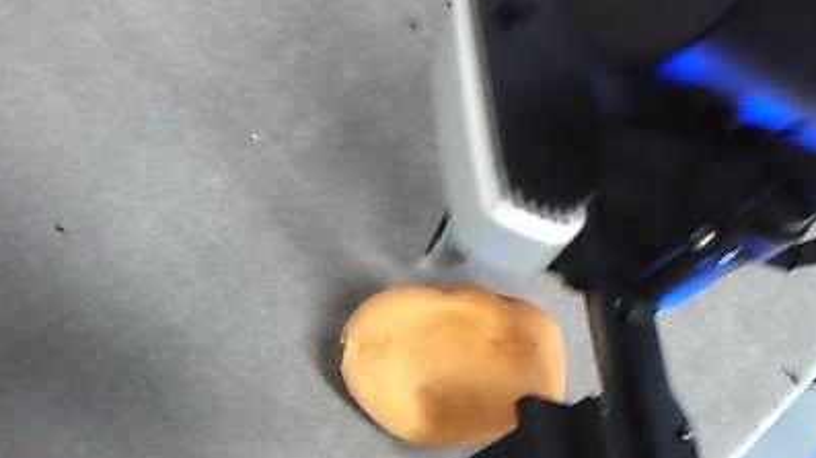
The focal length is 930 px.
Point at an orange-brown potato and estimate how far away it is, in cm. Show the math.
Pixel: (440, 362)
Edge pixels: (342, 365), (564, 365)
Apparent size = 564 - 342 = 222 px
Actual size ≈ 9.3 cm
Distance from the camera = focal length · actual size / apparent size = 930 · 9.3 / 222 = 39.0 cm
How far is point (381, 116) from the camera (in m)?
0.44
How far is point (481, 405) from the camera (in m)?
0.38
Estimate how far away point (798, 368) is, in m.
0.45
